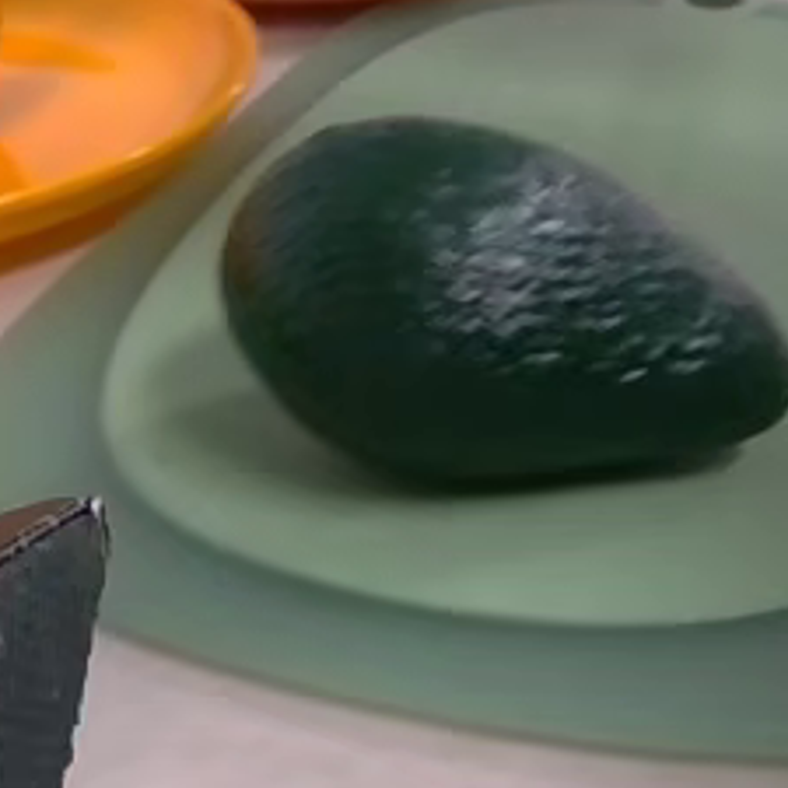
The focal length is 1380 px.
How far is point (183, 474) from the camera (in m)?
0.22
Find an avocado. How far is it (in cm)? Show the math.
Pixel: (457, 295)
Endpoints: (225, 301), (758, 301)
Apparent size = 758 - 225 = 533 px
True size: about 8.5 cm
Depth = focal length * true size / apparent size = 1380 * 8.5 / 533 = 22.0 cm
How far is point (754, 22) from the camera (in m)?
0.41
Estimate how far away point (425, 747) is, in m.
0.18
